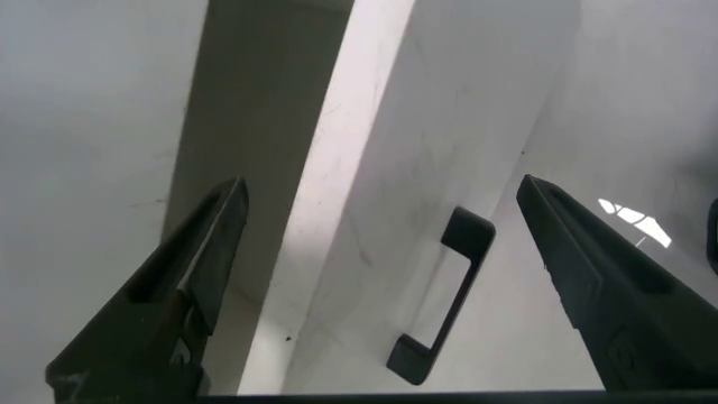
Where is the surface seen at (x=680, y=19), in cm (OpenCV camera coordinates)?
(42.6, -25.0, 47.3)

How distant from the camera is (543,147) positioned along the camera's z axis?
0.56 meters

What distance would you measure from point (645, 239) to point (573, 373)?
0.22 meters

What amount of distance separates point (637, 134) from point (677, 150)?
0.05 metres

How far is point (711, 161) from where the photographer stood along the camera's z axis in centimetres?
45.6

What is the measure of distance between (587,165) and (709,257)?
183 millimetres

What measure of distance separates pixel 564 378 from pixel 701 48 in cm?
48.6

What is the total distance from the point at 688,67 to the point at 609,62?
0.09 metres

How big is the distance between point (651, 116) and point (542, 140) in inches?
5.38

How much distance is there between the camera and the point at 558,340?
1.806 feet

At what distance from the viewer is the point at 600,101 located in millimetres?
521

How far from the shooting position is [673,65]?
47.6 cm

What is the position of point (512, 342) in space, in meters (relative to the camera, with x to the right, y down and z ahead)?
(0.249, 0.216, 0.586)

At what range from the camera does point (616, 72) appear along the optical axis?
1.676 ft

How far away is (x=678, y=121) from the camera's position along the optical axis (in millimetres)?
474

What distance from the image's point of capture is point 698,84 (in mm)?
463

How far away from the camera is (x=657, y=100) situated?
1.592 feet

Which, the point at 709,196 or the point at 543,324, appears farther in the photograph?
the point at 543,324

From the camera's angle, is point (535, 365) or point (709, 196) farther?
point (535, 365)

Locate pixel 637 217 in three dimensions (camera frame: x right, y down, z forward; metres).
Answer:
(0.386, 0.012, 0.498)
